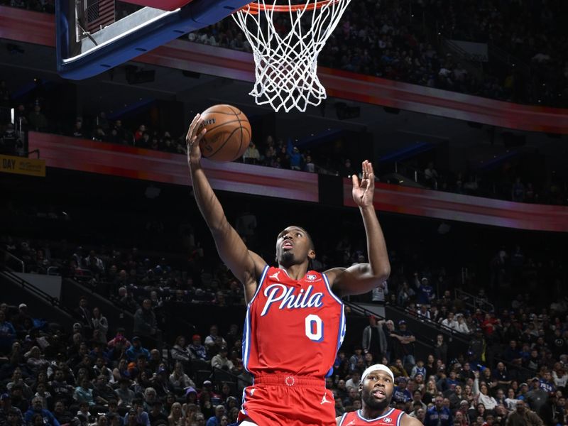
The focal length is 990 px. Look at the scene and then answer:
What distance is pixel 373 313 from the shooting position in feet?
73.2

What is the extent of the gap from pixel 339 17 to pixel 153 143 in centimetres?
1368

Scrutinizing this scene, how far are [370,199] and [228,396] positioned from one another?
9.64 meters

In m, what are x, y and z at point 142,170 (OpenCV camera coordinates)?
(-3.25, -0.97, 22.73)

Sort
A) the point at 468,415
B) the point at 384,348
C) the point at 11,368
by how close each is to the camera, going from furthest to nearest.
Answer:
the point at 384,348 → the point at 468,415 → the point at 11,368

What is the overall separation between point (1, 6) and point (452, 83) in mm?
12534

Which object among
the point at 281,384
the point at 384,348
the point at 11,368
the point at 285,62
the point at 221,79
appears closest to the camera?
the point at 281,384

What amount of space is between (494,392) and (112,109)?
13.8 metres

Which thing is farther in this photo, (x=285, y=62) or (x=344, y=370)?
(x=344, y=370)

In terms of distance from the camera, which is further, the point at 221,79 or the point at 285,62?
the point at 221,79

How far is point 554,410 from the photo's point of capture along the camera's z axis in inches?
682

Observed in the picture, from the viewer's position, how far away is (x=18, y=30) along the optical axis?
21047 millimetres

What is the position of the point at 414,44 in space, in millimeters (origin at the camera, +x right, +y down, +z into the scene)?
(3629, -4696, 27609)

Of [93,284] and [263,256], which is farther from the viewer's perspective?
[263,256]

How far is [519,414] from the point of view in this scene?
1526 centimetres

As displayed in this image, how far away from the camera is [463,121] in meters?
28.4

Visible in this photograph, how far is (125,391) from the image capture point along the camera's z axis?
1317 cm

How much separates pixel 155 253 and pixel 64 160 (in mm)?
3281

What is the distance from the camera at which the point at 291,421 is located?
5.20m

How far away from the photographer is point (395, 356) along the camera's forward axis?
746 inches

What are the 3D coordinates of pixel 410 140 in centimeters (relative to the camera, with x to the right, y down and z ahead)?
(388, -223, 3031)

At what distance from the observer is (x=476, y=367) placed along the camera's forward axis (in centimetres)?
1988

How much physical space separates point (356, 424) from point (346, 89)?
18996mm
